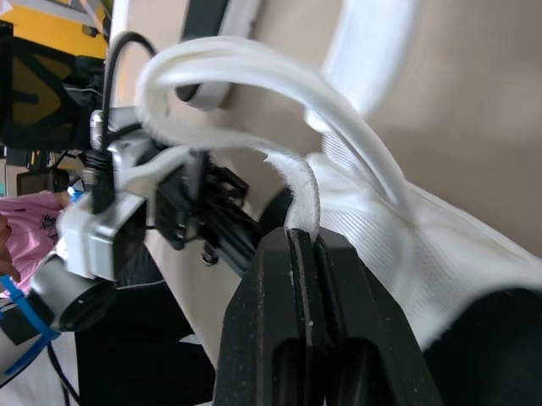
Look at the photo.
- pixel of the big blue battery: No big blue battery in view
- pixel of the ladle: Can't see any ladle
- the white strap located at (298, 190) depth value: 8.7 centimeters
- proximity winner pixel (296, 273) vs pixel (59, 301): Pixel (296, 273)
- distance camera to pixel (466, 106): 13.0 centimeters
